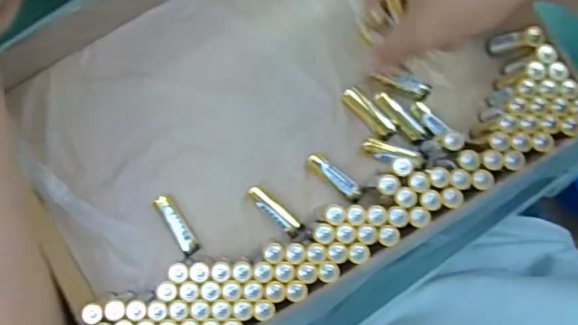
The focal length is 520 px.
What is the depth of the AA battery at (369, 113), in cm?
38.8
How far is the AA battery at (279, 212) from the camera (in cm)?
38.0
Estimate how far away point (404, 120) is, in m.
0.379
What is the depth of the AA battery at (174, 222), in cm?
38.5
